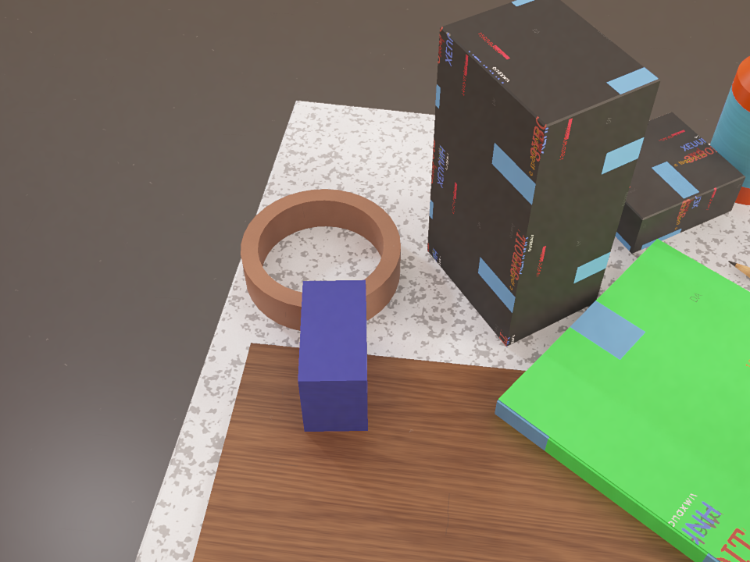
> So how far away from us is the block at (333, 356) in this picture?
46.1 centimeters.
> Is it the surface at (423, 174) or the surface at (486, 315) that's farther from the camera?
The surface at (423, 174).
> Looking at this photo, is the box at (675, 185) or the surface at (601, 202) farther from where the picture was taken?
The box at (675, 185).
> Let me know the depth of the surface at (634, 193).
56.1 centimeters.
> What depth does the camera see the surface at (116, 112) at?
173.5 centimeters.
> I want to know how far the surface at (390, 57) is from the camera.
184.0 centimeters.
